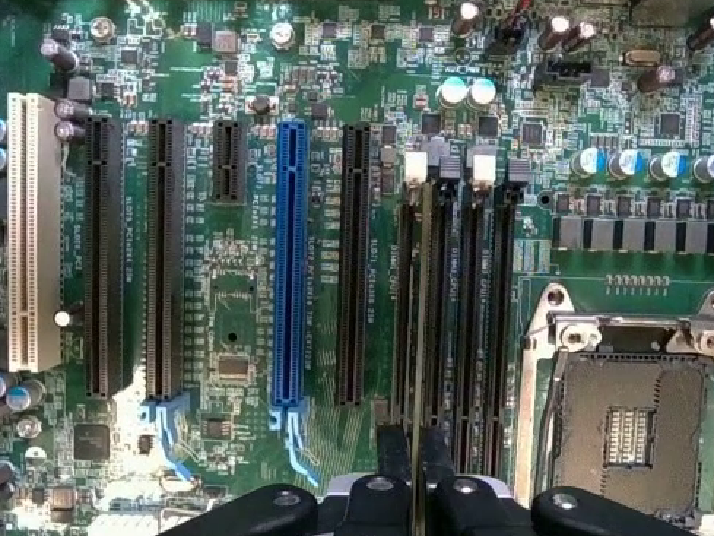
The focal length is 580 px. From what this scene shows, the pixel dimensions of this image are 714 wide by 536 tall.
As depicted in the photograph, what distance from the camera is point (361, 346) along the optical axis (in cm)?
18.6

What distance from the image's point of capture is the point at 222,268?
7.45 inches

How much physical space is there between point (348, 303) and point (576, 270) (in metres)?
0.076

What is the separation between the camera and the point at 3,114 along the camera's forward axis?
7.33 inches

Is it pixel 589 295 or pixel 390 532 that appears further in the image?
pixel 589 295

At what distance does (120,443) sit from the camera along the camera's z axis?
0.628ft

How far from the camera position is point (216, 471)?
0.630ft

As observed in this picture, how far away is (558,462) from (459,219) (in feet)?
0.290

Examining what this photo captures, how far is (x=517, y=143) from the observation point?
0.617ft

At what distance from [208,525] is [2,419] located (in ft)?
0.446

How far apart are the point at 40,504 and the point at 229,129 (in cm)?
14.0

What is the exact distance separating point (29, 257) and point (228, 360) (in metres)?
0.068

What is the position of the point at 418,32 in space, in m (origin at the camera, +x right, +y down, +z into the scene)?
(0.020, -0.076, 0.187)

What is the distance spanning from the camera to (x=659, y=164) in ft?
0.596

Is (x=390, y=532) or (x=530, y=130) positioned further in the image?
(x=530, y=130)

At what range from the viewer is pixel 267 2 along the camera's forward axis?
18.7cm

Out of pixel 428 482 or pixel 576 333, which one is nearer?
pixel 428 482

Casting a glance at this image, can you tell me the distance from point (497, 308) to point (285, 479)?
91 millimetres

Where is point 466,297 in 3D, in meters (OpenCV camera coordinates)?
(0.036, 0.010, 0.187)

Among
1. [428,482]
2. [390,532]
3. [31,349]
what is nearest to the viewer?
[390,532]

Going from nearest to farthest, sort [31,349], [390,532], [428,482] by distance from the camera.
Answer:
[390,532], [428,482], [31,349]

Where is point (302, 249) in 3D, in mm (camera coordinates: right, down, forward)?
(-17, -6, 187)

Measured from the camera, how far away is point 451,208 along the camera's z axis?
18.4 cm
